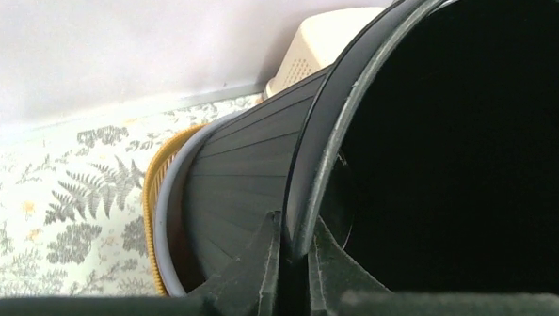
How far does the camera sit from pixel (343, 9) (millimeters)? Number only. 780
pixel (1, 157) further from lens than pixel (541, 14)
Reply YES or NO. YES
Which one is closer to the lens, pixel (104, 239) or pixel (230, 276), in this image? pixel (230, 276)
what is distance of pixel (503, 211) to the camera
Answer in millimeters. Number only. 254
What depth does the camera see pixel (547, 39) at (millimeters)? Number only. 193
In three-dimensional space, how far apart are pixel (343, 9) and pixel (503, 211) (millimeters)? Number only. 617
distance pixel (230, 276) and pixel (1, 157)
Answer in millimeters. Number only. 659
